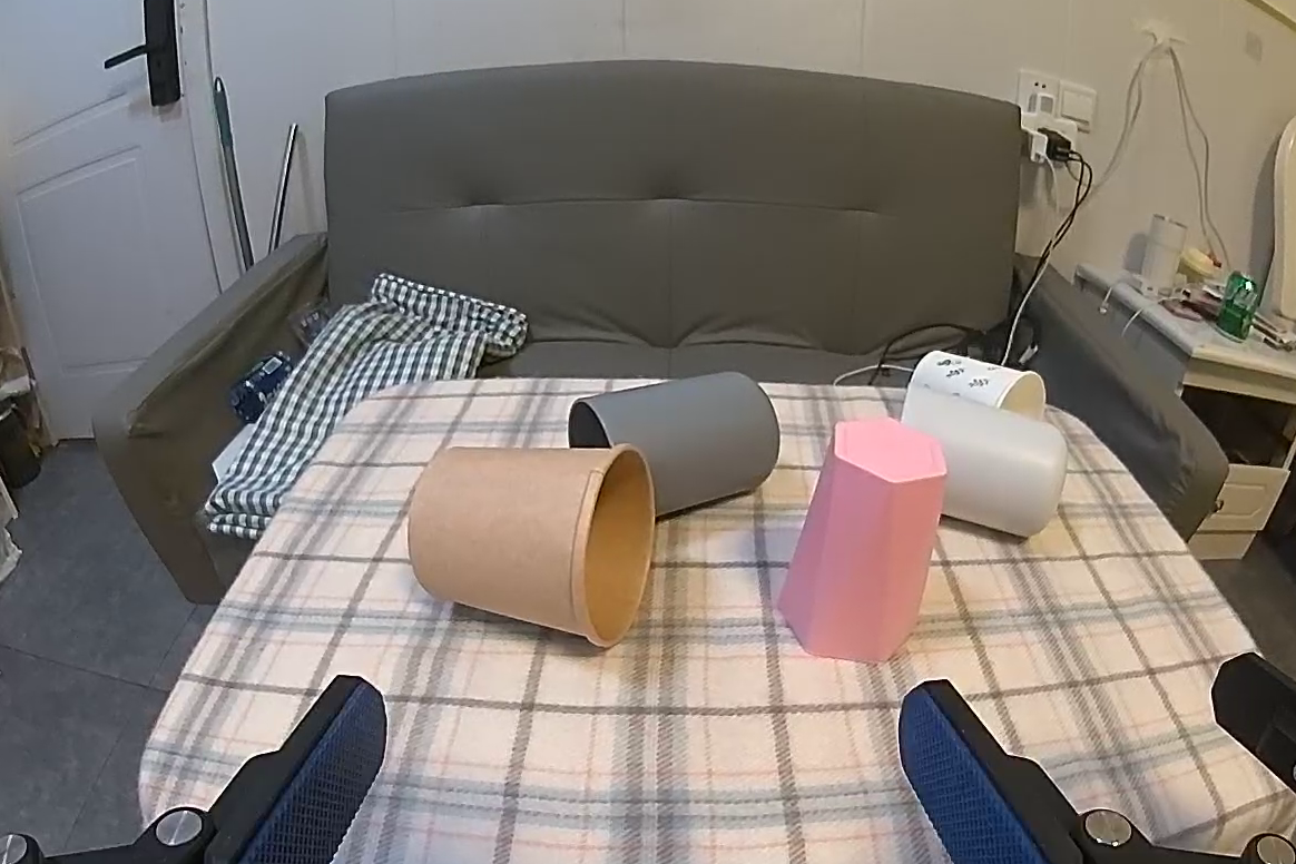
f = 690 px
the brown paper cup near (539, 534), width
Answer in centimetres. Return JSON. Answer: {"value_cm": 7.1}
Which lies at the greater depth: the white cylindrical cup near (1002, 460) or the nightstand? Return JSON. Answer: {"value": "nightstand"}
